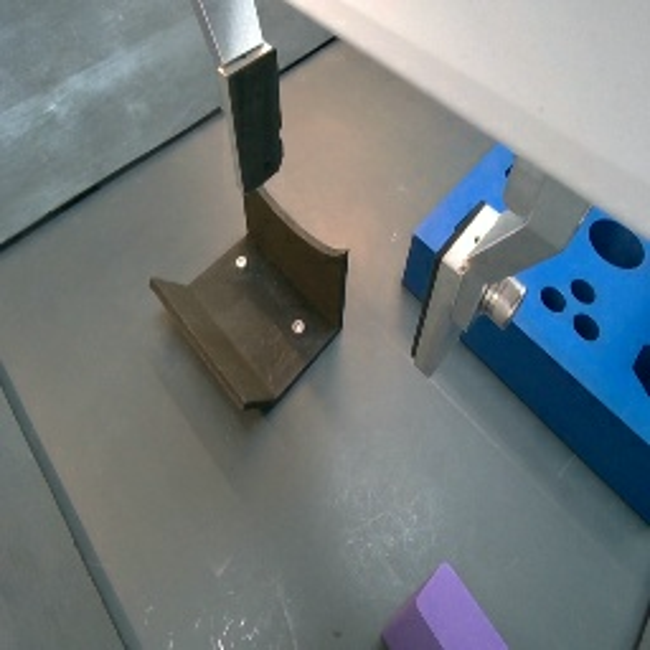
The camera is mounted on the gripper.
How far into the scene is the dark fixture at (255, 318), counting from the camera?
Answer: The dark fixture at (255, 318) sits about 0.340 m away.
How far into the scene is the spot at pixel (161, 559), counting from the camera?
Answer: The spot at pixel (161, 559) sits about 0.262 m away.
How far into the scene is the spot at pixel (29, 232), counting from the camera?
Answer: The spot at pixel (29, 232) sits about 0.391 m away.
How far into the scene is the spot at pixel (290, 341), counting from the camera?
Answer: The spot at pixel (290, 341) sits about 0.330 m away.
